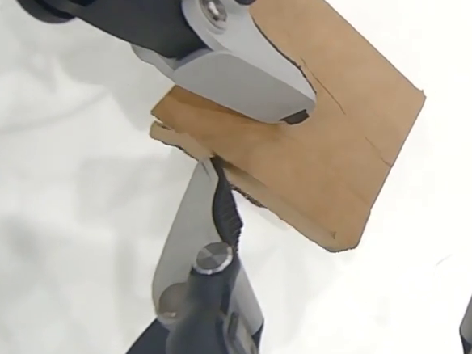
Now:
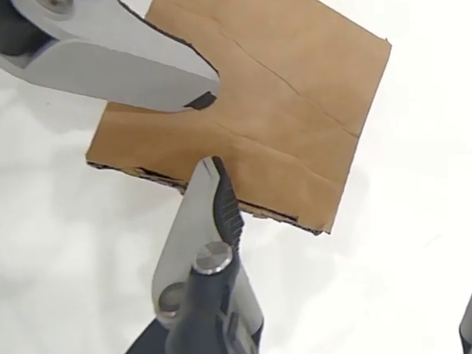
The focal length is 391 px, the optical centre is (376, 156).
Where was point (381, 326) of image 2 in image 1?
[392, 342]
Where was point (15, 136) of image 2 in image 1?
[101, 126]
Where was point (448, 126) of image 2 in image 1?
out of view
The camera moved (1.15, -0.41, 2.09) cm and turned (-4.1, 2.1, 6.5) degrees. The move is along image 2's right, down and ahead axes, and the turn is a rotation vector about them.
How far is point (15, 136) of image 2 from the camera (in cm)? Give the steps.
Same point in image 1: (101, 126)
Lens distortion: too large to triangulate
Estimated depth ≈ 16.5 cm
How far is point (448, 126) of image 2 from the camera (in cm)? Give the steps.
Same point in image 1: out of view, so can't triangulate
Estimated depth ≈ 27.1 cm
